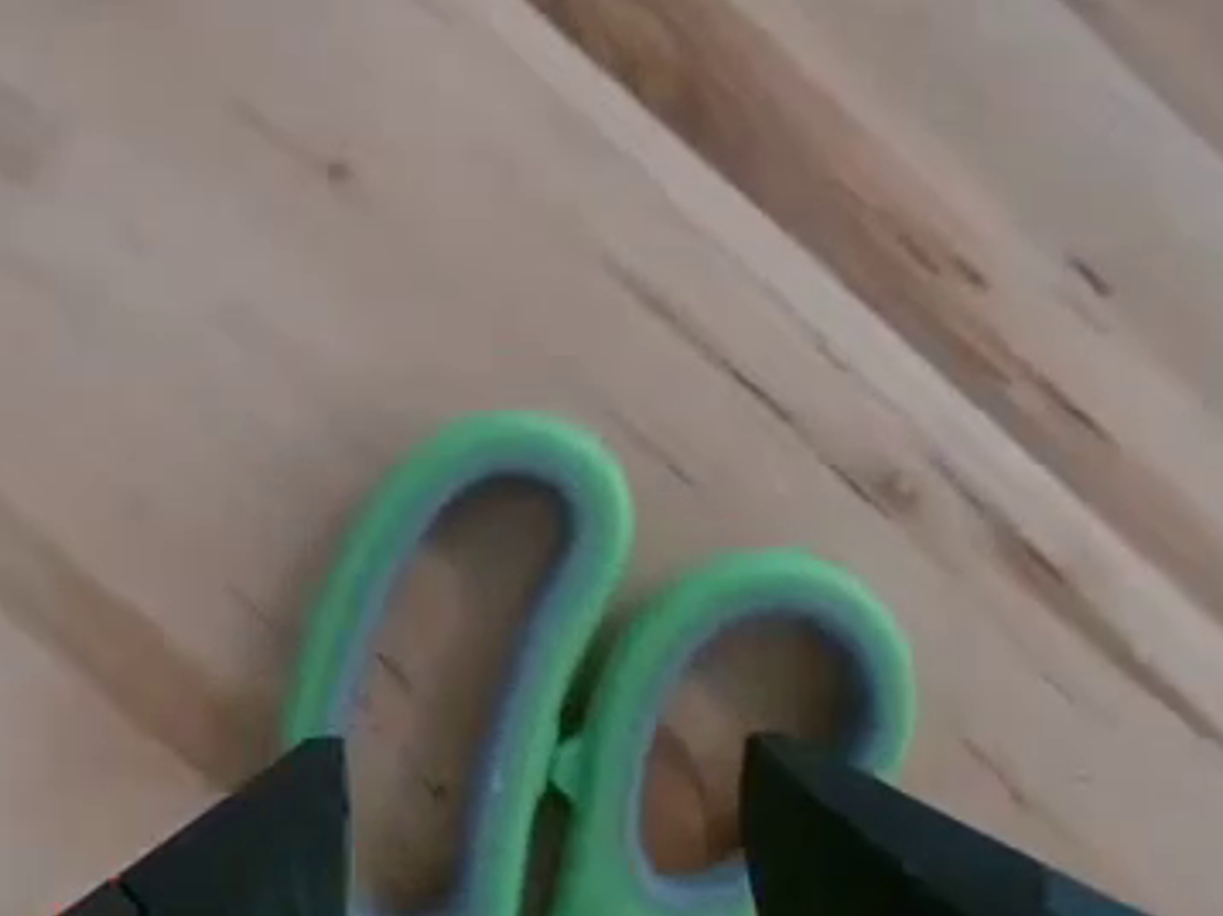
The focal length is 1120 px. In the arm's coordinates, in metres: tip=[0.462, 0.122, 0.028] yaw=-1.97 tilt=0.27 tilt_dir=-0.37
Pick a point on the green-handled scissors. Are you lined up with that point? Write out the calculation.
Green-handled scissors: at (524, 811)
Going straight down, the gripper lands at: (546, 730)
Offset right in the image ≈ -0.002 m
Offset up in the image ≈ -0.010 m
Image right, in the arm's axes = (cos(yaw), sin(yaw)) = (cos(-1.97), sin(-1.97)) = (-0.389, -0.921)
Image up, in the arm's axes = (-sin(yaw), cos(yaw)) = (0.921, -0.389)
Move = offset right · image right + offset up · image up = -0.002 · (-0.389, -0.921) + (-0.010) · (0.921, -0.389) = (-0.008, 0.006) m
Goal = tip + move = (0.462, 0.122) + (-0.008, 0.006) = (0.454, 0.128) m
Length of the move = √((-0.008)² + 0.006²) = 0.010 m
Lined up (within 0.02 m)? 0.010 < 0.02, so yes
